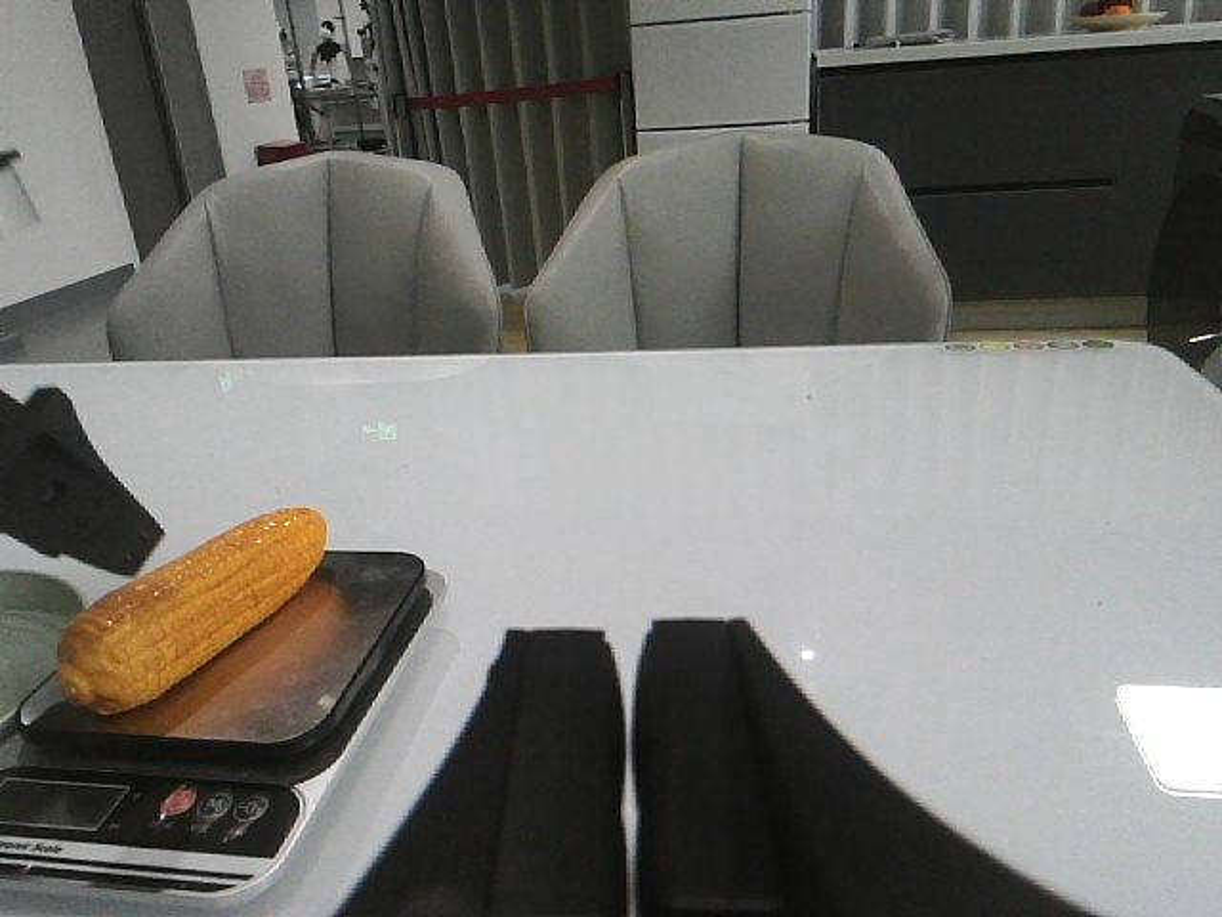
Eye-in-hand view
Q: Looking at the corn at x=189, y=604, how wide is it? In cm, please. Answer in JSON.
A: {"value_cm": 4.5}
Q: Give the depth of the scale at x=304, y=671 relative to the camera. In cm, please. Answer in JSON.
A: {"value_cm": 39.4}
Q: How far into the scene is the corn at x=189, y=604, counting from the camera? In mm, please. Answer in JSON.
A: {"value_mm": 392}
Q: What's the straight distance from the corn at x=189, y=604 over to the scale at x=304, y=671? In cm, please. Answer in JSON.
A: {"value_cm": 5.4}
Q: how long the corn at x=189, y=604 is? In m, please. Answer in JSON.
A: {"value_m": 0.133}
